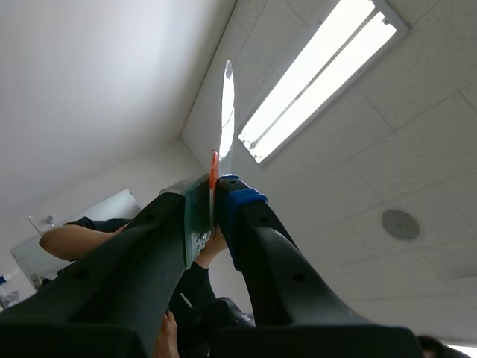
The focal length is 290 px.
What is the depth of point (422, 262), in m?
1.433
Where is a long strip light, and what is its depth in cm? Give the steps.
Pixel: (321, 74)
Edges: (295, 61), (329, 96)
Apparent size = √((329 − 295)² + (96 − 61)²) = 49 px
Real size ≈ 21.9 cm
Depth = focal length × real size / apparent size = 290 × 21.9 / 49 = 129.6 cm
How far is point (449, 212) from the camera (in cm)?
120.4
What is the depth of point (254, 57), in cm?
146.1
